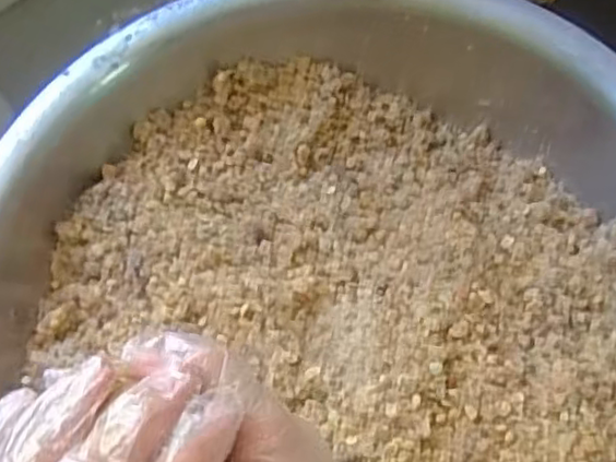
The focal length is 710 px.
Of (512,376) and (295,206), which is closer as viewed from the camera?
(512,376)

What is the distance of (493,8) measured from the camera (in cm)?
58.3

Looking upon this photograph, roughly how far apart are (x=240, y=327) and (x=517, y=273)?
0.736 ft

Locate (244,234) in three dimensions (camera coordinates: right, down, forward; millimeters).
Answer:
(-53, 3, 599)

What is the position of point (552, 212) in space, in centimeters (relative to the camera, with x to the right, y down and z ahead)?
(20.9, -1.6, 59.5)

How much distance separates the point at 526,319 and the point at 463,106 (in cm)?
24.0

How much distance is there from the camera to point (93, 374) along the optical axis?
0.918 ft

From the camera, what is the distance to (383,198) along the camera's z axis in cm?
65.4

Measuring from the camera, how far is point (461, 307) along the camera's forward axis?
531 millimetres

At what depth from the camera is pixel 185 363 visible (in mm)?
278

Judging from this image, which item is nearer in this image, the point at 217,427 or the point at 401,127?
the point at 217,427

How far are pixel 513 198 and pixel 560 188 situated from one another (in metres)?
0.047

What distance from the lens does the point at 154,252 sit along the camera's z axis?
58.1 cm

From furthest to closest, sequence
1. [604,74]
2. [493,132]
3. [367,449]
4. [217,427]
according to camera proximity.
[493,132]
[604,74]
[367,449]
[217,427]

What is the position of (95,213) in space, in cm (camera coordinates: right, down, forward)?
(-17.6, -1.4, 60.9)

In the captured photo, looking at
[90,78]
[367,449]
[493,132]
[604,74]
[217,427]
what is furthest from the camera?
[493,132]

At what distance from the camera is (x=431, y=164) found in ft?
2.166

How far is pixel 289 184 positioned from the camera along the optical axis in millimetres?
645

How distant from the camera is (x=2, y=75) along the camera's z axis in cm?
85.1

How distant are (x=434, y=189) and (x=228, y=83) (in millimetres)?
209

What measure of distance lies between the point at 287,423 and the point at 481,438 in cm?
23.7

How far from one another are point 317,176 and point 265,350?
0.186m

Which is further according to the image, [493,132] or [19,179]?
[493,132]
